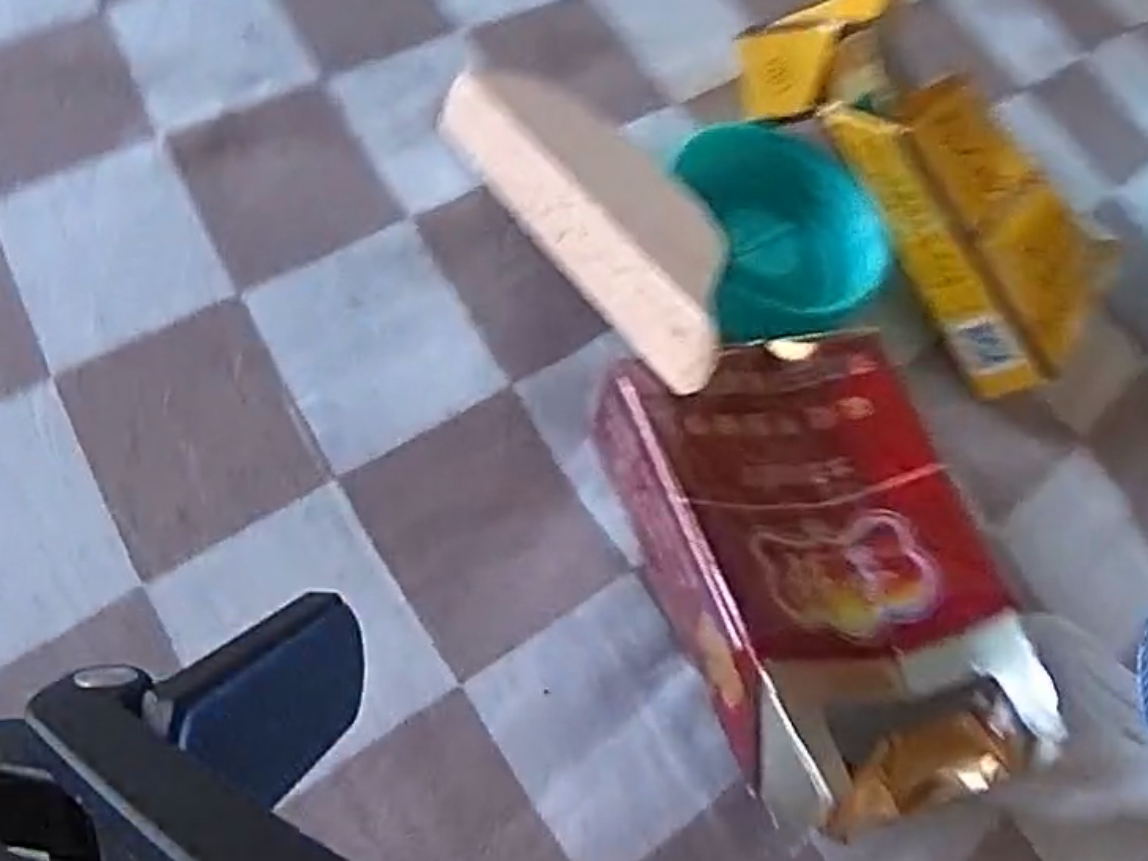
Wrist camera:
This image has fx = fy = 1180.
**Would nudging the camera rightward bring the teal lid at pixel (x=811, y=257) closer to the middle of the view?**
yes

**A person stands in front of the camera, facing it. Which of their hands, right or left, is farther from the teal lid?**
right

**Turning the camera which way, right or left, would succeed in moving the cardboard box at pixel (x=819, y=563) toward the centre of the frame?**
right

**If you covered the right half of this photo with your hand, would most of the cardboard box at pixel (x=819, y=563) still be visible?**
no

